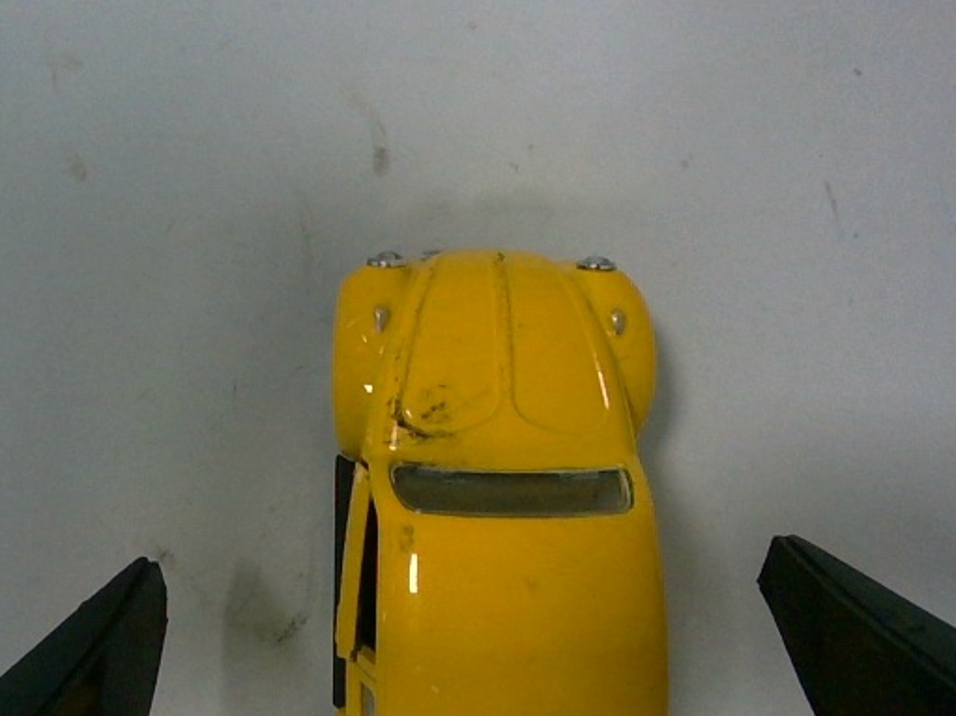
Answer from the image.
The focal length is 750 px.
How far apart are the fingertips and the yellow beetle toy at (507, 578) in cm?
=> 1.6
